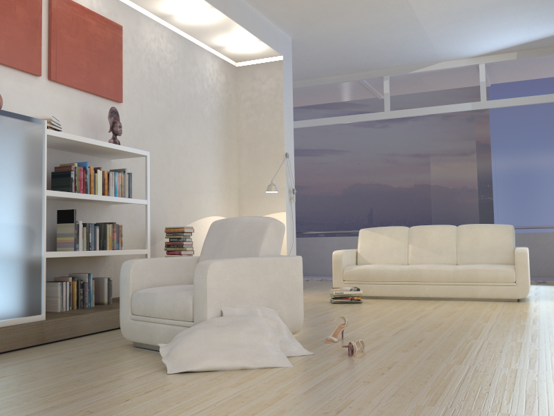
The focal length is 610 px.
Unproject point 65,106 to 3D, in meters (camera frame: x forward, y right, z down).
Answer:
(5.42, -1.90, -0.91)

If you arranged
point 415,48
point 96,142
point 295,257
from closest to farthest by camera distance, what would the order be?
point 295,257
point 96,142
point 415,48

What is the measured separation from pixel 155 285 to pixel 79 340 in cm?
72

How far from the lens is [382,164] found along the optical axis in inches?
622

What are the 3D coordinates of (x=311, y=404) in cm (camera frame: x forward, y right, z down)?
(253, 14, 81)

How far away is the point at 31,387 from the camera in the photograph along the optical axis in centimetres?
289

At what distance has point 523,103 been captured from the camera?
960 cm

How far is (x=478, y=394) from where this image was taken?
2.68m

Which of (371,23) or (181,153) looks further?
(371,23)

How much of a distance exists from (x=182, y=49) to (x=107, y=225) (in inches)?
115

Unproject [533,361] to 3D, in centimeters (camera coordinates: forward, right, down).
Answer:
(340, 140, 83)

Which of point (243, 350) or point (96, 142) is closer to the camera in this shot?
point (243, 350)

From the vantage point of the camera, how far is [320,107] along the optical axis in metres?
15.9

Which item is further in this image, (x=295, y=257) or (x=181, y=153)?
(x=181, y=153)

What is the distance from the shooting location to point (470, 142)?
32.5ft

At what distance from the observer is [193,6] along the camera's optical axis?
21.6ft

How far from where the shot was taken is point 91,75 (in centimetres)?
570

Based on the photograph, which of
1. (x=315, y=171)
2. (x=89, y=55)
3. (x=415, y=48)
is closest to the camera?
(x=89, y=55)

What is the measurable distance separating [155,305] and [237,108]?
206 inches

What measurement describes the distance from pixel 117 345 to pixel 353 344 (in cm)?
157

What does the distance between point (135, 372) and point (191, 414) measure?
0.92 m

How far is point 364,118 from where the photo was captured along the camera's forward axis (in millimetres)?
10565

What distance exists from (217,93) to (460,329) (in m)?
4.77
